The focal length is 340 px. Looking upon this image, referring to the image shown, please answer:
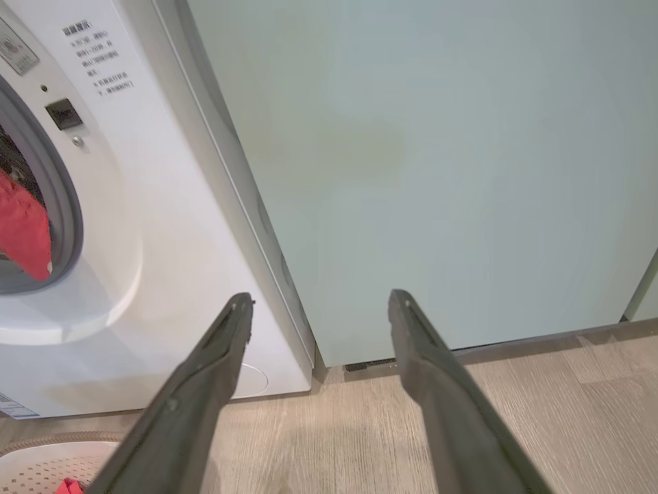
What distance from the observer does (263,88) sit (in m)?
0.246

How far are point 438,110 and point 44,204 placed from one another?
382 millimetres

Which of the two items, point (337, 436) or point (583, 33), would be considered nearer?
point (583, 33)

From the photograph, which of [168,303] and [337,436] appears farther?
[337,436]

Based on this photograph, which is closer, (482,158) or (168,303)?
(482,158)

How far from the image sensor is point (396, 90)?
0.829ft

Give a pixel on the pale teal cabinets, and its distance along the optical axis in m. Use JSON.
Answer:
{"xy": [462, 138], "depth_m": 0.280}

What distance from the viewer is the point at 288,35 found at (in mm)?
225

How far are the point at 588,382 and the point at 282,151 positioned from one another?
0.542 m

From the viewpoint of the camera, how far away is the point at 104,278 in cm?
38.1

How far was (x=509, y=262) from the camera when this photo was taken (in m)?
0.375

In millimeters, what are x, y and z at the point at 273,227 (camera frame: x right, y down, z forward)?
(-53, -18, 324)

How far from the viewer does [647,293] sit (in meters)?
0.426

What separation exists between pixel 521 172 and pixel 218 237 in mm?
287

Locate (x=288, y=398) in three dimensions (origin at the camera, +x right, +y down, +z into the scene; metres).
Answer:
(-0.068, 0.253, 0.552)

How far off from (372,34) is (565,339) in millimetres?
558

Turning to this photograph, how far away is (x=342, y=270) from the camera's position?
366 millimetres

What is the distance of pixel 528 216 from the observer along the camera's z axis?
33.5 cm
